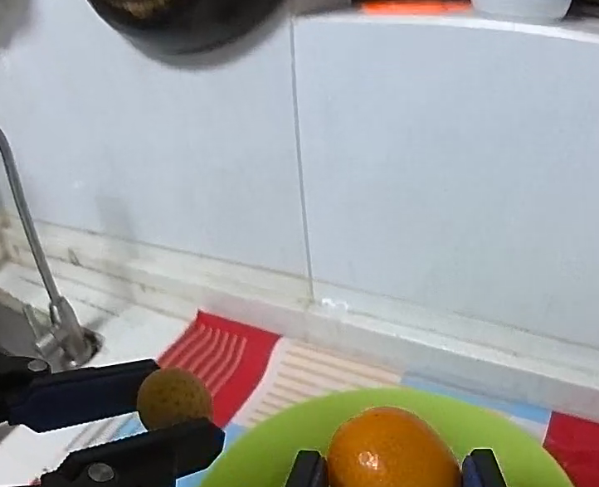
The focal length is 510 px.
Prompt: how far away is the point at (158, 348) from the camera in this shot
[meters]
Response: 0.427 m.

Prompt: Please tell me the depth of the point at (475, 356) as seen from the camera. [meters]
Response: 0.308 m.

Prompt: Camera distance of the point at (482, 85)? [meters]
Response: 0.249 m.

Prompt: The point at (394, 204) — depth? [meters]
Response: 0.310 m.

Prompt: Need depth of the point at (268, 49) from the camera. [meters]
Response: 0.310 m.

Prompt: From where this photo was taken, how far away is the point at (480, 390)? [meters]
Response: 0.311 m.

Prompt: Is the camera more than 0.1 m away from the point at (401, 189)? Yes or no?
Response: Yes.

